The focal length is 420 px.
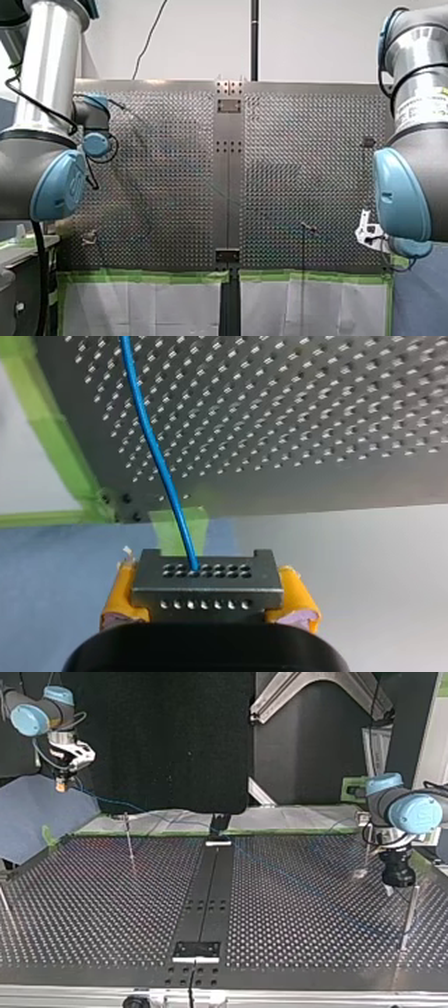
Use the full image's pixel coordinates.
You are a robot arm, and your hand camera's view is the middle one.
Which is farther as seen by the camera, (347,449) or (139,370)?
(347,449)

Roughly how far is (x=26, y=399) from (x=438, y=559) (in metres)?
0.65

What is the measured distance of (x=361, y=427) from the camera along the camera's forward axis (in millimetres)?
392

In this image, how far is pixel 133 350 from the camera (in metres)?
0.37

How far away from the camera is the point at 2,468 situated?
0.49 m

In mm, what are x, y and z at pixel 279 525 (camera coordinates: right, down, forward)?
(91, 36, 698)

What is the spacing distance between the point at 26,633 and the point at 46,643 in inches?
1.53

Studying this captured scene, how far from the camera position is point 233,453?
43.2cm

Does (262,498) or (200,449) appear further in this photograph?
(262,498)

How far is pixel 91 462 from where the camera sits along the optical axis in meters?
0.47

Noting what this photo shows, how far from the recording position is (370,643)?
31.00 inches

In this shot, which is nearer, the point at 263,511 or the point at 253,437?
the point at 253,437

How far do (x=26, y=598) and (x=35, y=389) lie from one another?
40.8cm

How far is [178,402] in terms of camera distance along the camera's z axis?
1.311 feet

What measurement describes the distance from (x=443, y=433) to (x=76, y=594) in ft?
1.86

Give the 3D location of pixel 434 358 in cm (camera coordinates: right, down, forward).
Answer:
(16.5, -11.4, 34.5)

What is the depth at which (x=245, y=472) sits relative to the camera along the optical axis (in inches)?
17.43
